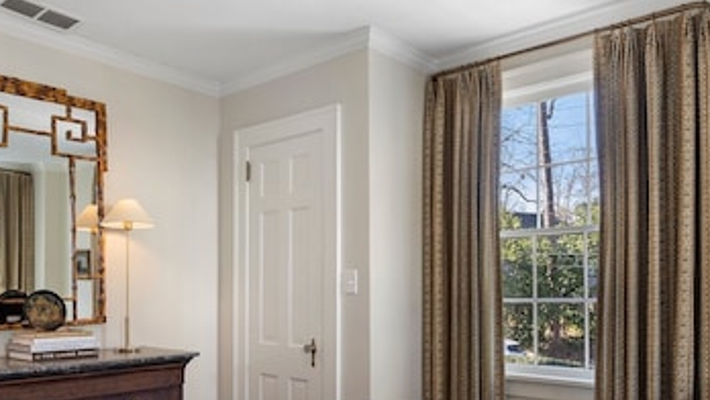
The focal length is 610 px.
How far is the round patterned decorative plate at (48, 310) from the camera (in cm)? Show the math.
Edge pixels: (24, 310), (67, 310)
True size ≈ 21.8 cm
Apparent size = 67 − 24 = 43 px
Depth = focal length × true size / apparent size = 610 × 21.8 / 43 = 309.3 cm
